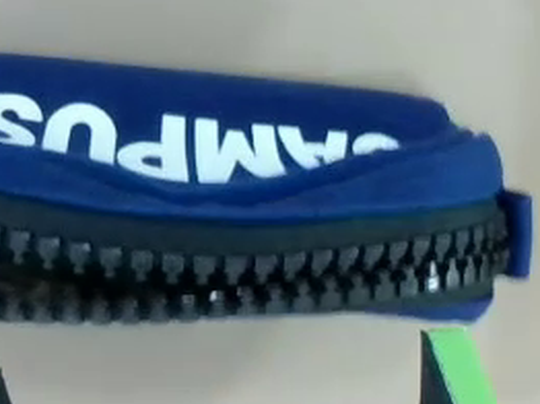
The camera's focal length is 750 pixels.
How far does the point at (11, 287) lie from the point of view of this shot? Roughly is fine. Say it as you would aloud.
nineteen centimetres
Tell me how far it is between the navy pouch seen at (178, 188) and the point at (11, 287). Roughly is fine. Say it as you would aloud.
five centimetres
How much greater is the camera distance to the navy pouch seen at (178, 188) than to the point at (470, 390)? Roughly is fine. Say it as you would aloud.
seven centimetres
